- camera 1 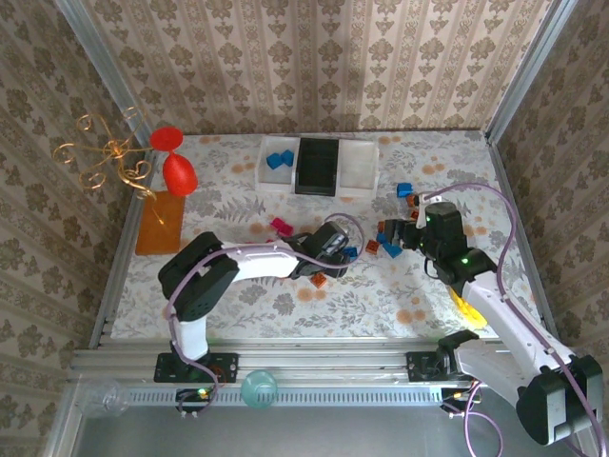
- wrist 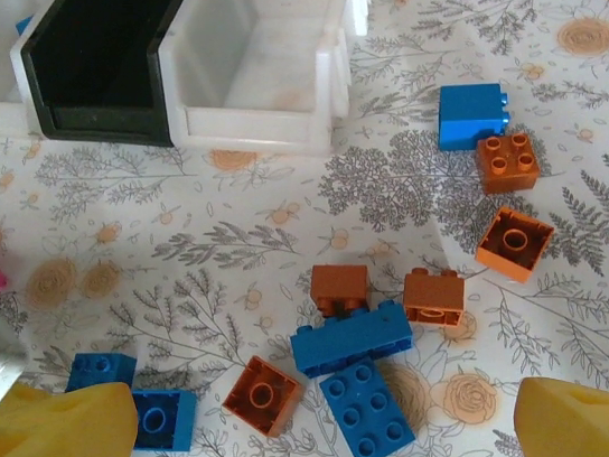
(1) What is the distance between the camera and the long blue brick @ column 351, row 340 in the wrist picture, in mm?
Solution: The range from the camera to the long blue brick @ column 351, row 340 in the wrist picture is 229 millimeters.
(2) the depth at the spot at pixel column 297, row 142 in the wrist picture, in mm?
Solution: Seen from the camera, the spot at pixel column 297, row 142 in the wrist picture lies at a depth of 297 millimeters.
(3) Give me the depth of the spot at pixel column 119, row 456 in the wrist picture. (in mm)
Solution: The photo places the spot at pixel column 119, row 456 in the wrist picture at a depth of 89 millimeters.
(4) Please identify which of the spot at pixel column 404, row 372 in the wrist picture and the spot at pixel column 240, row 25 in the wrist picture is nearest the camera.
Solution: The nearer to the camera, of the spot at pixel column 404, row 372 in the wrist picture and the spot at pixel column 240, row 25 in the wrist picture, is the spot at pixel column 404, row 372 in the wrist picture.
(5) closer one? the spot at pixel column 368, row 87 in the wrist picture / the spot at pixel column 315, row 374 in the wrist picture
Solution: In the depth comparison of the spot at pixel column 368, row 87 in the wrist picture and the spot at pixel column 315, row 374 in the wrist picture, the closer one is the spot at pixel column 315, row 374 in the wrist picture.
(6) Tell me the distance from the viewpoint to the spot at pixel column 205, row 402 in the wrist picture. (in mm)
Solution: From the lens, the spot at pixel column 205, row 402 in the wrist picture is about 263 millimeters away.
